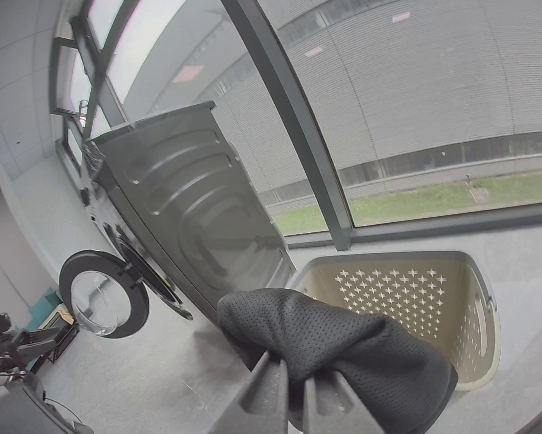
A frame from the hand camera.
Operator: Please give distance of the spot at pixel (406, 188) from the spot at pixel (434, 319). Use millimetres. Tell me briefly.
Robot: Somewhere around 618 mm.
Operator: What depth does the camera see the spot at pixel (135, 321) at, in millimetres? Tell me briefly.
Robot: About 764 mm from the camera.
Operator: distance between the spot at pixel (252, 147) and the spot at pixel (135, 321), in millimetres? Answer in a sentence.
Robot: It's about 1054 mm.
